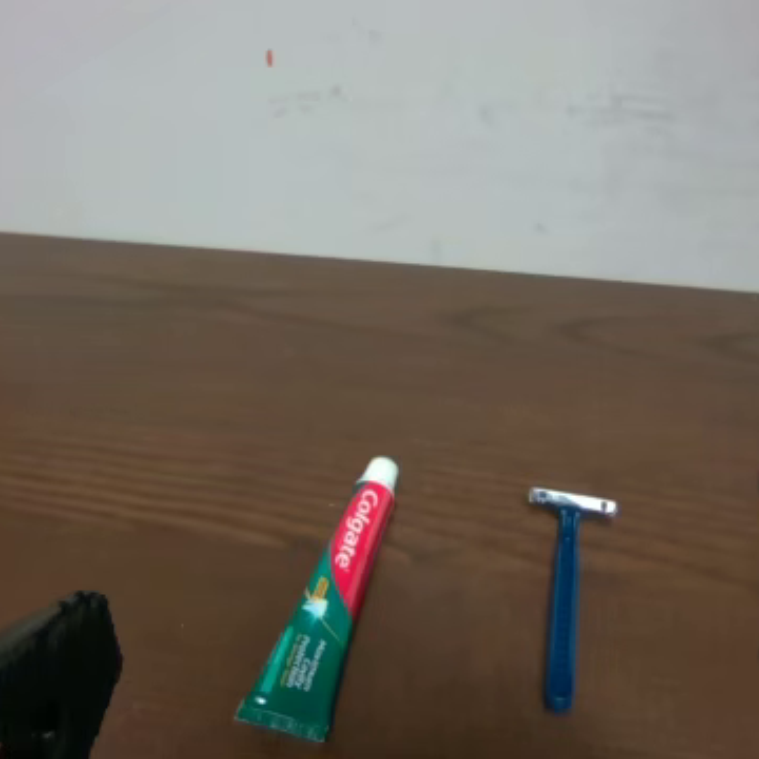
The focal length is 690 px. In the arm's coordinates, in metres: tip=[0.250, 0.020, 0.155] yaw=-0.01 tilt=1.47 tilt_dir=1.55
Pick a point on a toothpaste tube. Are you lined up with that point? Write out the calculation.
Toothpaste tube: pixel (289, 703)
Where the gripper would land if it went straight down: below the picture
Offset right in the picture ~ -0.039 m
Offset up in the picture ~ 0.089 m
Picture right, in the arm's axes = (cos(yaw), sin(yaw)) = (cos(-0.01), sin(-0.01)) = (1.000, -0.010)
Picture up, in the arm's axes = (-sin(yaw), cos(yaw)) = (0.010, 1.000)
Move = offset right * picture right + offset up * picture up = -0.039 * (1.000, -0.010) + 0.089 * (0.010, 1.000) = (-0.038, 0.089) m
New position = tip + move = (0.250, 0.020) + (-0.038, 0.089) = (0.212, 0.109) m
Distance to move = sqrt((-0.038)**2 + 0.089**2) = 0.097 m
Lined up (within 0.02 m)? 0.097 >= 0.02, so no
